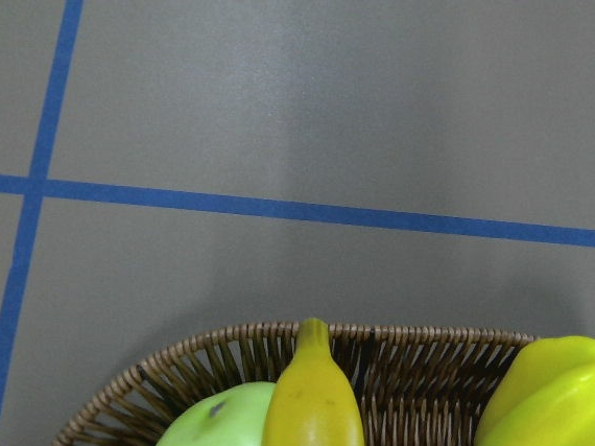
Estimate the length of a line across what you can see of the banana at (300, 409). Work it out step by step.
Real span: about 3.1 cm
Edges: (268, 409), (358, 409)
Span in the image = 358 - 268 = 90 px
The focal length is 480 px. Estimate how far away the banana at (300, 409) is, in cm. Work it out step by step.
Distance = focal length * real span / span in the image = 480 * 3.1 / 90 = 16.5 cm
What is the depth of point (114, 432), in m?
0.213
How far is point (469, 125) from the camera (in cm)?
28.5
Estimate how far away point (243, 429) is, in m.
0.186
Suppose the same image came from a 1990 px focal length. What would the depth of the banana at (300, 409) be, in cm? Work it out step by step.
Distance = focal length * real span / span in the image = 1990 * 3.1 / 90 = 68.5 cm
